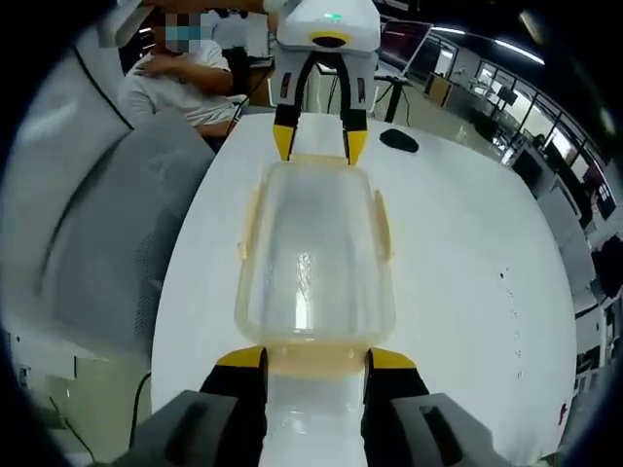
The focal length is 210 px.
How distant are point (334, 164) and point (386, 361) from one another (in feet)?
0.594

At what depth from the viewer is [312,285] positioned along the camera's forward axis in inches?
5.80

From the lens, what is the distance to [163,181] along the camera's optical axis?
10.74 inches

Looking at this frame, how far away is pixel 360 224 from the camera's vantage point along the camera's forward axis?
169mm

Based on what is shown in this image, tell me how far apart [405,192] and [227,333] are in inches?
14.81

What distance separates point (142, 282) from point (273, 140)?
1.278 feet

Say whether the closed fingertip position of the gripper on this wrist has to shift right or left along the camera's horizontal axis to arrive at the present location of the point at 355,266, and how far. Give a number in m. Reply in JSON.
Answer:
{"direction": "right", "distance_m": 0.021}

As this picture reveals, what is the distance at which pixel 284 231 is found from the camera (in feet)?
0.540

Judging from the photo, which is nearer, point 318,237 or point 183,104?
point 318,237

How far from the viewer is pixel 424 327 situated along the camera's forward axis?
0.233 metres

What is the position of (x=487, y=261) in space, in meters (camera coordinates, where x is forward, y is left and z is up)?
(0.291, -0.338, -0.023)

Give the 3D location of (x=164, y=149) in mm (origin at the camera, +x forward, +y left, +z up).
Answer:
(265, 269, 181)

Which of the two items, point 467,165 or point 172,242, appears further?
point 467,165

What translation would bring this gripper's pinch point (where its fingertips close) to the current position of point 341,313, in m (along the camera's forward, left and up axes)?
(0.011, -0.009, 0.010)

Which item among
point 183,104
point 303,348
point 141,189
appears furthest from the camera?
point 183,104

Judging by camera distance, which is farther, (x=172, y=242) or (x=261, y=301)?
(x=172, y=242)

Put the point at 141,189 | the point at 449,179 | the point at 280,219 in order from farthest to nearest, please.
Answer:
the point at 449,179 > the point at 141,189 > the point at 280,219

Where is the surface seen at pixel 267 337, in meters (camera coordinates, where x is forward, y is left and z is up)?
(0.128, 0.031, -0.060)

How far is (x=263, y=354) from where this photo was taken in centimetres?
10.3

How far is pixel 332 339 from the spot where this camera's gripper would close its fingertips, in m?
0.008

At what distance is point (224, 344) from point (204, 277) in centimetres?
9.5

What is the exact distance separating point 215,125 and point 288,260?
693 millimetres

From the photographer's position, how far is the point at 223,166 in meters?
0.363

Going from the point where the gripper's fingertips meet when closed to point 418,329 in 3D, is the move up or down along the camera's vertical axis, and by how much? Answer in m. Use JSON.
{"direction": "down", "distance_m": 0.051}

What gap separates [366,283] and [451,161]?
0.533 metres

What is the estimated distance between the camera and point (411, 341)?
0.734ft

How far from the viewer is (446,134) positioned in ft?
7.299
